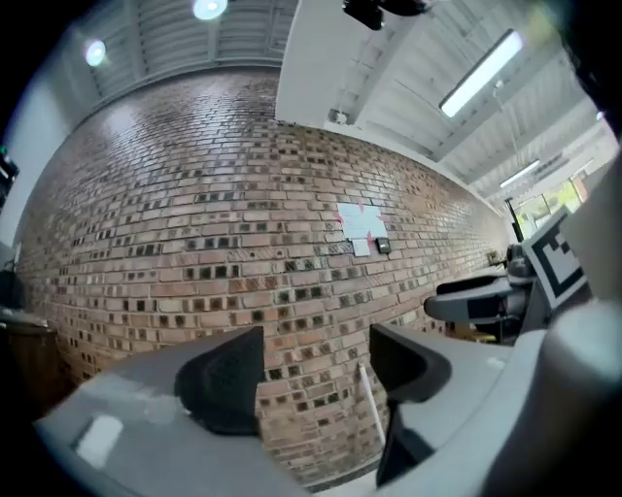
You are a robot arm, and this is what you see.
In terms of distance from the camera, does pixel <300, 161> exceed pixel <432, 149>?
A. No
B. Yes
A. No
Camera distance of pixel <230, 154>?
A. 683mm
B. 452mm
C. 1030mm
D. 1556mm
A. 683mm
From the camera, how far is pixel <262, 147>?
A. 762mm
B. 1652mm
A. 762mm
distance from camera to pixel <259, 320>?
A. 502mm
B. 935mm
A. 502mm
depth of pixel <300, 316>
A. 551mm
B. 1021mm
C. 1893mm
A. 551mm
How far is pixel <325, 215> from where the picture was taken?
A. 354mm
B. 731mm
B. 731mm
